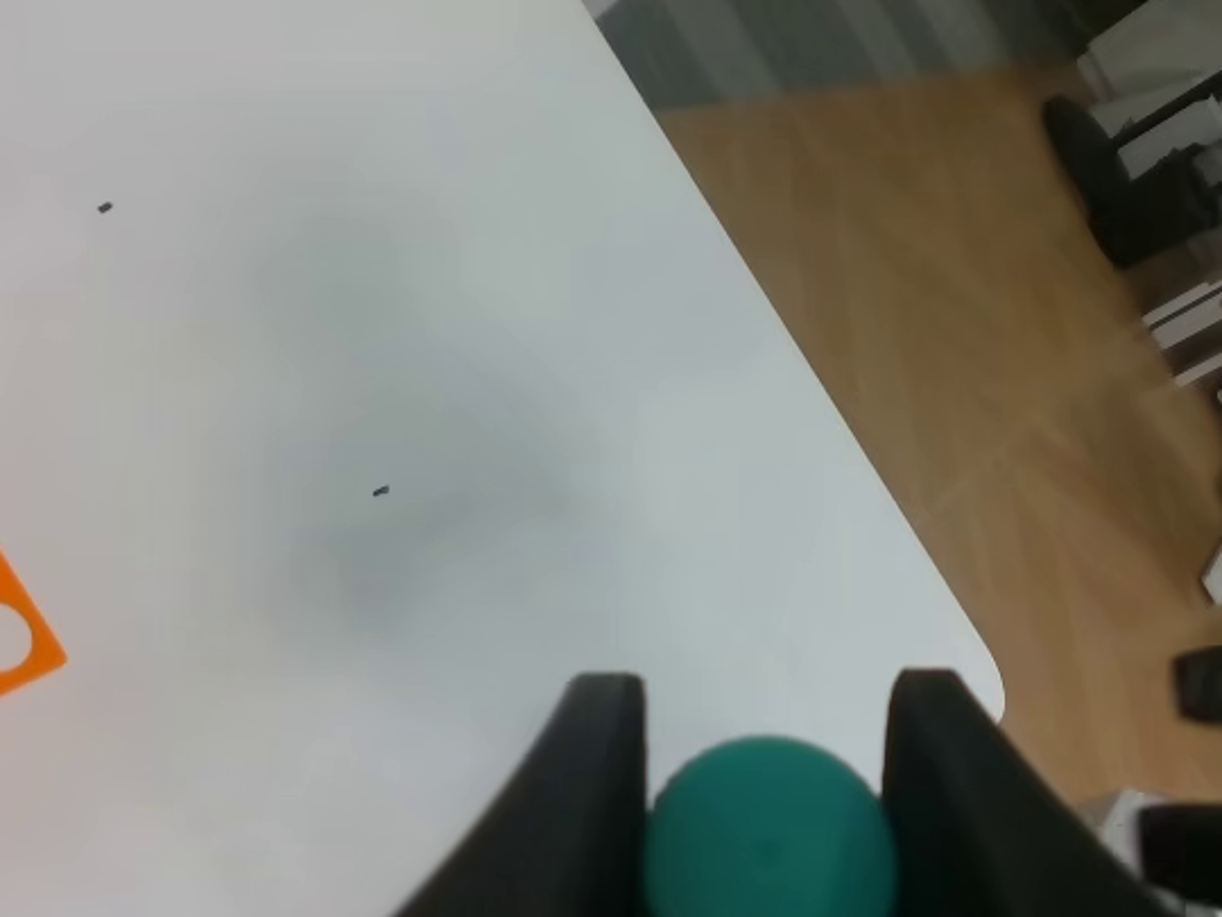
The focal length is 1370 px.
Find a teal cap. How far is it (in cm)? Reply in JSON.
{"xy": [784, 870], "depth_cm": 10.5}
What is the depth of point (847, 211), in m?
1.861
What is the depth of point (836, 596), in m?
0.595
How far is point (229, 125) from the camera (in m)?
0.481
